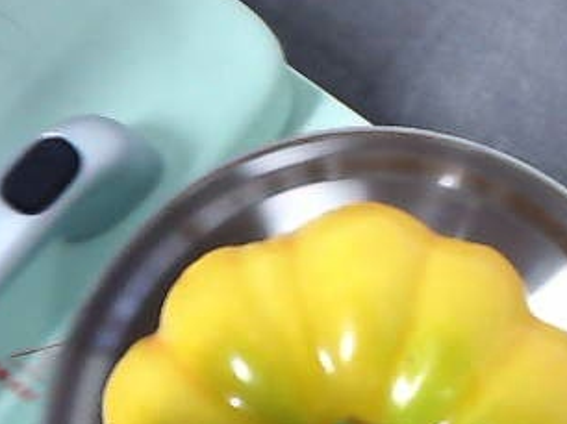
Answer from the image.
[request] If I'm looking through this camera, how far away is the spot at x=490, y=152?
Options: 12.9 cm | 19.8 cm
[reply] 19.8 cm
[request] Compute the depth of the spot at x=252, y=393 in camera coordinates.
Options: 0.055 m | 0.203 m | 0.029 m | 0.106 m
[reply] 0.106 m
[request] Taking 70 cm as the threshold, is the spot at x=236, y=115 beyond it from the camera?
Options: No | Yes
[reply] No
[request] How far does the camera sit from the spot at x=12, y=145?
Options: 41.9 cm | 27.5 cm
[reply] 27.5 cm
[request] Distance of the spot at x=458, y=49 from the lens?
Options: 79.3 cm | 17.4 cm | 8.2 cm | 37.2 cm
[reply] 37.2 cm
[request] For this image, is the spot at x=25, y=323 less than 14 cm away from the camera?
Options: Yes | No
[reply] No
